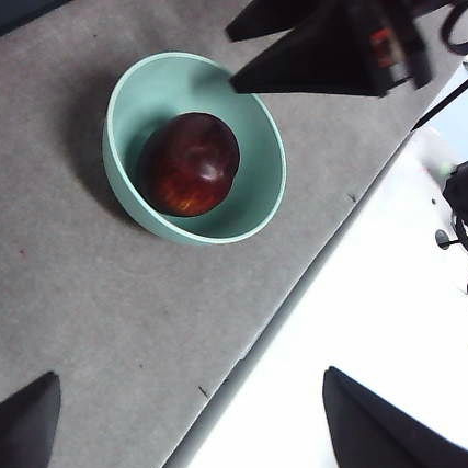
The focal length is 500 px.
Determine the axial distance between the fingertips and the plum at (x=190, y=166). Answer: Approximately 7.3 in
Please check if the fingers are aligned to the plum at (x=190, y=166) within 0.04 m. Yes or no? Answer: Yes
